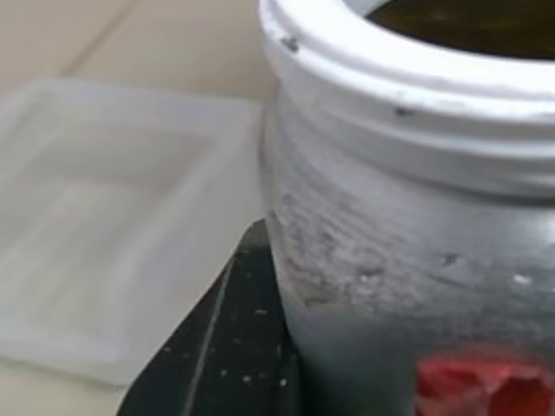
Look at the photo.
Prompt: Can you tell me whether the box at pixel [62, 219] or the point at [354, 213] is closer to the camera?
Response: point at [354, 213]

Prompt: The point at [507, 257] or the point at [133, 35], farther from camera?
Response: point at [133, 35]

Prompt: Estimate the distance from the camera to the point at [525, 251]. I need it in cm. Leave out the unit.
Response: 5.2

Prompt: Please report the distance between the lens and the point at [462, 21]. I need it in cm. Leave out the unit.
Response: 7.2

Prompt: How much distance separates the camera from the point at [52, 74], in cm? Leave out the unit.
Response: 41.6

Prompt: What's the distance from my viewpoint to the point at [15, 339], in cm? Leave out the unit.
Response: 26.0

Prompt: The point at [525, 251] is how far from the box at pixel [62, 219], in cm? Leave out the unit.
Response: 27.8

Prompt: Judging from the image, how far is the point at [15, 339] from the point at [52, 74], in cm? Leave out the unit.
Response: 19.1

